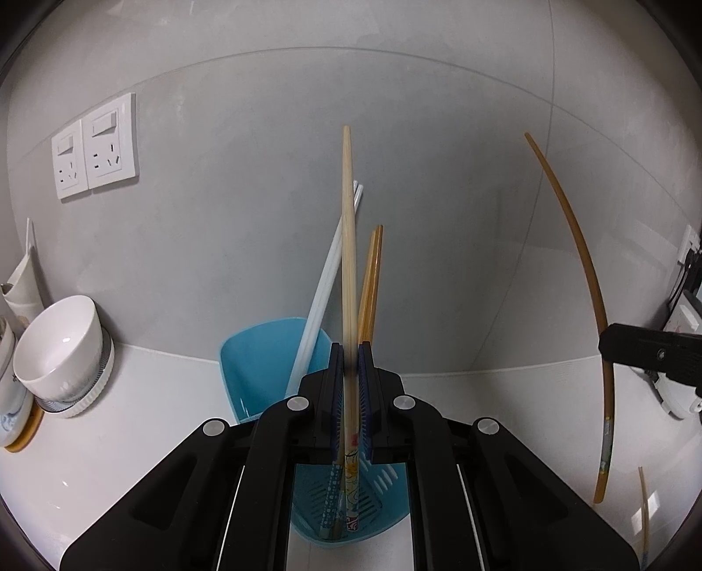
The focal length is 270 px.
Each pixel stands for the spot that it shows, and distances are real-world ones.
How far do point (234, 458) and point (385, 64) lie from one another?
241 millimetres

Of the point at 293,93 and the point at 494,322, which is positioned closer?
the point at 293,93

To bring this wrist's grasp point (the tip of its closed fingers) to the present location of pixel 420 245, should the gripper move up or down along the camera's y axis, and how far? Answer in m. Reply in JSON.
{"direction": "up", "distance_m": 0.073}

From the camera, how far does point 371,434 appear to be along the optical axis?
70 millimetres

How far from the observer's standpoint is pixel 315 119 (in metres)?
0.17

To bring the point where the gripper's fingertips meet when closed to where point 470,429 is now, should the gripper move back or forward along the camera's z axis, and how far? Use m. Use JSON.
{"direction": "back", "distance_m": 0.063}

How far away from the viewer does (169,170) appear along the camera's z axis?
18.6cm

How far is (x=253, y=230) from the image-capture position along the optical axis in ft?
0.73

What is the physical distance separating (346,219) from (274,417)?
102mm

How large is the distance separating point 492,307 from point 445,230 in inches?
4.51

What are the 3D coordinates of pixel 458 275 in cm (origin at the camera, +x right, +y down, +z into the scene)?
(10.8, -1.3, 24.9)

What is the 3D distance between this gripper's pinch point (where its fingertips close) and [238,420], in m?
0.08

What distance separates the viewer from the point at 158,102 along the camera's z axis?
0.15m

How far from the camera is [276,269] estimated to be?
0.24 metres

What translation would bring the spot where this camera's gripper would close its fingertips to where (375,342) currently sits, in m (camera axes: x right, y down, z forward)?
(0.031, 0.025, 0.165)

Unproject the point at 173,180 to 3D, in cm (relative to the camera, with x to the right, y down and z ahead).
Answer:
(-15.8, -9.7, 19.2)

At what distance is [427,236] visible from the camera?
0.746ft

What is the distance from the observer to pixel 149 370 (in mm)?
285

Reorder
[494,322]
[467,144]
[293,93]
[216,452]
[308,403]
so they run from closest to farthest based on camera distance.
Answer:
[216,452] < [308,403] < [293,93] < [467,144] < [494,322]

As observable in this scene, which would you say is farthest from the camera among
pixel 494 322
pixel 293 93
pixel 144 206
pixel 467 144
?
pixel 494 322

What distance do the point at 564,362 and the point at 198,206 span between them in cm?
55.8

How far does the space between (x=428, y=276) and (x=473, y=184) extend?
96 mm

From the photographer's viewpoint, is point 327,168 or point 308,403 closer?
point 308,403

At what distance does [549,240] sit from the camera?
22.5 centimetres

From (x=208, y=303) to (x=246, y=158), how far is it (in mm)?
160

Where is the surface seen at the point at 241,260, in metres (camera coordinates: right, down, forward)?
(-0.100, -0.026, 0.239)
